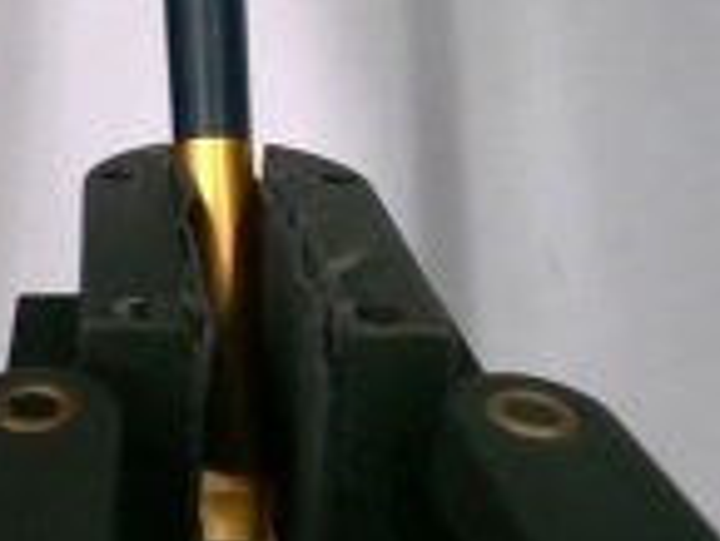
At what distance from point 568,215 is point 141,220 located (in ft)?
0.421

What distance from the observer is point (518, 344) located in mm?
201

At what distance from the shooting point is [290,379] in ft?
0.296

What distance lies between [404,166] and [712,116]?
56 mm

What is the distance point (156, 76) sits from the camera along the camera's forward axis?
20.6cm

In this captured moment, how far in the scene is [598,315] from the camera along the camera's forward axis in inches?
8.03

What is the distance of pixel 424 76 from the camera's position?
0.211m

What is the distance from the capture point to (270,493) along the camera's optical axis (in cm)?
9.6

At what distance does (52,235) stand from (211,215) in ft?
0.344

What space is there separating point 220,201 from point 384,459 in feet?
0.105

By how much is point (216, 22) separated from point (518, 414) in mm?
46

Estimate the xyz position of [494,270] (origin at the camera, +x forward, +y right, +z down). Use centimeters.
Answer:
(20.4, 2.3, 0.0)

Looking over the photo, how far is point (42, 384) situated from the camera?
73 millimetres

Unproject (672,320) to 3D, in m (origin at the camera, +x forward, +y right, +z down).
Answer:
(0.205, 0.052, 0.008)

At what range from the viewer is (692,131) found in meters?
0.213

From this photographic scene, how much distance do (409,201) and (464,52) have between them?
0.032m

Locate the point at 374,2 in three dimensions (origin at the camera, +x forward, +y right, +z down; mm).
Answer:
(214, 3, -53)

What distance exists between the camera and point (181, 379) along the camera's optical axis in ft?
0.259
